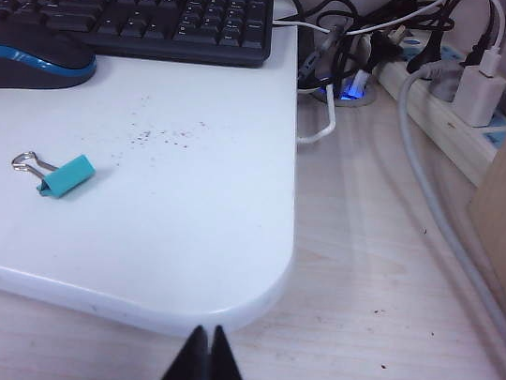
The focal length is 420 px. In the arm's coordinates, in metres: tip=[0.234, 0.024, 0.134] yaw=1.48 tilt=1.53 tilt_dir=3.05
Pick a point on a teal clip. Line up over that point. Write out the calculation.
Teal clip: pixel (63, 176)
Where the gripper would land: below the picture
Error right in the picture ≈ -0.087 m
Error up in the picture ≈ 0.119 m
Picture right, in the arm's axes = (cos(yaw), sin(yaw)) = (cos(1.48), sin(1.48)) = (0.091, 0.996)
Picture up, in the arm's axes = (-sin(yaw), cos(yaw)) = (-0.996, 0.091)
Move = error right × picture right + error up × picture up = -0.087 × (0.091, 0.996) + 0.119 × (-0.996, 0.091) = (-0.126, -0.076) m
New position = tip + move = (0.234, 0.024) + (-0.126, -0.076) = (0.108, -0.052) m
Distance to move = √((-0.126)² + (-0.076)²) = 0.147 m
Lined up already (within 0.02 m)? 0.147 ≥ 0.02, so no
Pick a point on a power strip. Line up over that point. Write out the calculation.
Power strip: pixel (457, 138)
Where the gripper would land: below the picture
Error right in the picture ≈ 0.183 m
Error up in the picture ≈ 0.255 m
Picture right, in the arm's axes = (cos(yaw), sin(yaw)) = (cos(1.48), sin(1.48)) = (0.091, 0.996)
Picture up, in the arm's axes = (-sin(yaw), cos(yaw)) = (-0.996, 0.091)
Move = error right × picture right + error up × picture up = 0.183 × (0.091, 0.996) + 0.255 × (-0.996, 0.091) = (-0.237, 0.205) m
New position = tip + move = (0.234, 0.024) + (-0.237, 0.205) = (-0.003, 0.229) m
Distance to move = √((-0.237)² + 0.205²) = 0.313 m
Lined up already (within 0.02 m)? 0.313 ≥ 0.02, so no
